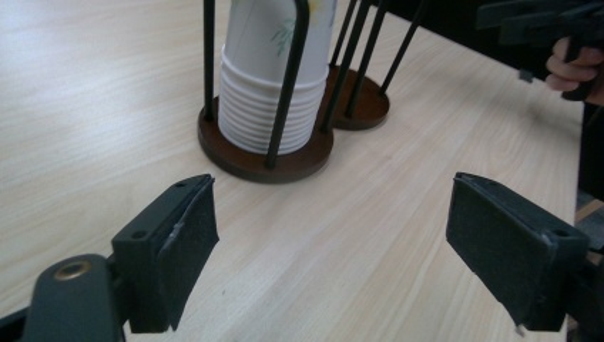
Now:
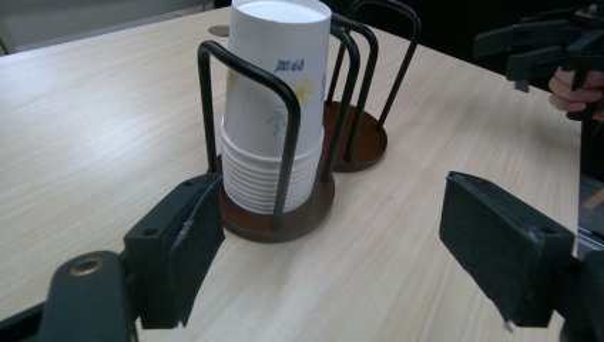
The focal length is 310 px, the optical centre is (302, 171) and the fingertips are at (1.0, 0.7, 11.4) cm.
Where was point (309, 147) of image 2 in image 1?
[313, 79]
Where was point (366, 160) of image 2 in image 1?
[368, 119]
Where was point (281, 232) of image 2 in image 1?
[274, 173]
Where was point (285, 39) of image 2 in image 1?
out of view
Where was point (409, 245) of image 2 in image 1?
[406, 202]
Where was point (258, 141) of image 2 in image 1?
[260, 62]
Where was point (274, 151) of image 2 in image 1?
[275, 75]
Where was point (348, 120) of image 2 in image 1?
[349, 81]
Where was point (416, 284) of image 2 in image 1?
[411, 237]
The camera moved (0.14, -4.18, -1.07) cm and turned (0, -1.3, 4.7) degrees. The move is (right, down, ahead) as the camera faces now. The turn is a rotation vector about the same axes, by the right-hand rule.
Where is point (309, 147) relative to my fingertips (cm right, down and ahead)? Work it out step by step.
Same point in image 1: (313, 79)
Lens distortion: small
Corrected for the turn = (313, 79) rotated by (0, 1.3, -4.7) degrees = (312, 78)
Shift in y = 78 − 147 = -69 px
Pixels from centre = 78 − 171 = -93 px
Depth = (focal length × move down − pixels from centre × move ahead) ÷ shift = (310 × (-4.18) − (-93) × (-1.07)) ÷ (-69) = (-1295.8 − 99.51) ÷ (-69) = -1395.31 ÷ (-69) = 20.2 cm
Right of the camera = (x − centre x) × depth ÷ focal length = (309 − 302) × 20.2 ÷ 310 = 0.5 cm
Down from the camera = (y − centre y) × depth ÷ focal length = (147 − 171) × 20.2 ÷ 310 = -1.6 cm
From the fingertips = (right, down, depth) − fingertips = (0.5, -1.6, 20.2) − (1.0, 0.7, 11.4) = (-0.5, -2.3, 8.8) cm
Between the fingers? no
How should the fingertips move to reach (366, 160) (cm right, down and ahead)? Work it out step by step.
Same point in image 1: (368, 119)
Lens distortion: small
Corrected for the turn = (368, 119) rotated by (0, 1.3, -4.7) degrees = (371, 113)
Shift in y = 113 − 160 = -47 px
Pixels from centre = 113 − 171 = -58 px
Depth = (focal length × move down − pixels from centre × move ahead) ÷ shift = (310 × (-4.18) − (-58) × (-1.07)) ÷ (-47) = (-1295.8 − 62.06) ÷ (-47) = -1357.86 ÷ (-47) = 28.9 cm
Right of the camera = (x − centre x) × depth ÷ focal length = (366 − 302) × 28.9 ÷ 310 = 6.0 cm
Down from the camera = (y − centre y) × depth ÷ focal length = (160 − 171) × 28.9 ÷ 310 = -1.0 cm
From the fingertips = (right, down, depth) − fingertips = (6.0, -1.0, 28.9) − (1.0, 0.7, 11.4) = (5.0, -1.7, 17.5) cm
Between the fingers? no
